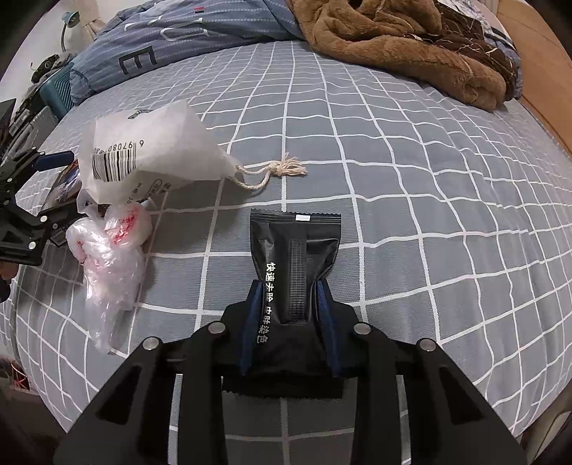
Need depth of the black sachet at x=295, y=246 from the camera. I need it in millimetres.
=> I'd say 128 mm.
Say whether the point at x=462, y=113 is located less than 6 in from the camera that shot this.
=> No
